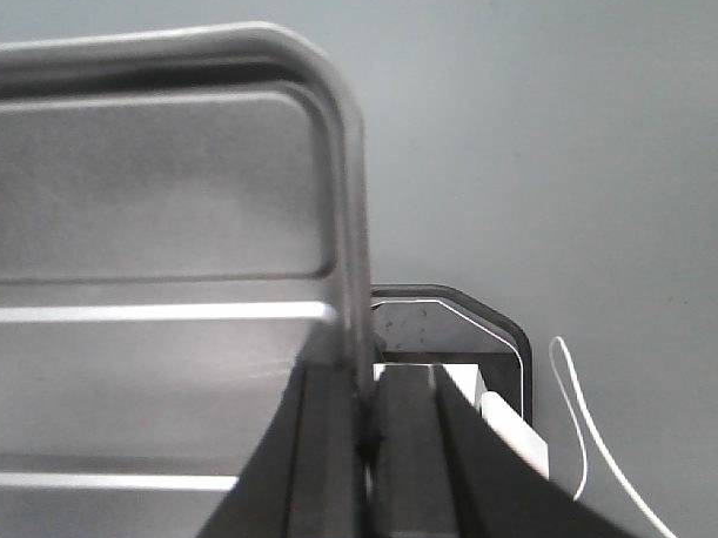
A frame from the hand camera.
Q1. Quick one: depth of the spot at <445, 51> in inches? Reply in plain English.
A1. 36.0 inches, roughly.

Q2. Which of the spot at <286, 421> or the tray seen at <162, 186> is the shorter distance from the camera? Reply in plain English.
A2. The spot at <286, 421> is nearer.

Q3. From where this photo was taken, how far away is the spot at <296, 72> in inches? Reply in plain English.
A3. It's roughly 4.5 inches from the lens.

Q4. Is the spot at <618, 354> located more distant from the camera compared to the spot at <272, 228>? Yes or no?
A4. Yes

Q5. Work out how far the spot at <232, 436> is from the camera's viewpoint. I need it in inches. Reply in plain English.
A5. 5.0 inches or so.

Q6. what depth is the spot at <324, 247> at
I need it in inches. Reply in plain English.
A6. It's about 4.7 inches away.

